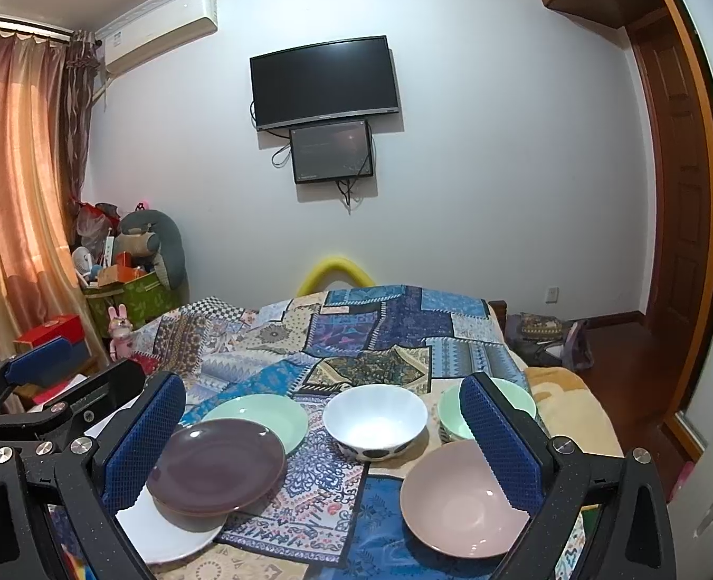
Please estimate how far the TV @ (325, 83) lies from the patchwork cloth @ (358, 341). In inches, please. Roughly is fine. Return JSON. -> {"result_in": 49}
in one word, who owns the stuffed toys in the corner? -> unknown
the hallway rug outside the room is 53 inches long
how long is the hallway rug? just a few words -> 53 inches long
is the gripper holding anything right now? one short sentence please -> it doesn't look like it's holding anything, the space between the jaws is open.
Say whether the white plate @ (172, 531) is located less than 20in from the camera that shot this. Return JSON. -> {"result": true}
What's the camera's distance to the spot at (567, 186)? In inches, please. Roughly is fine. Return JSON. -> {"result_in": 58}
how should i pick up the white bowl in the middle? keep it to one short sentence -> grip it gently by the rim and keep it level as you lift.
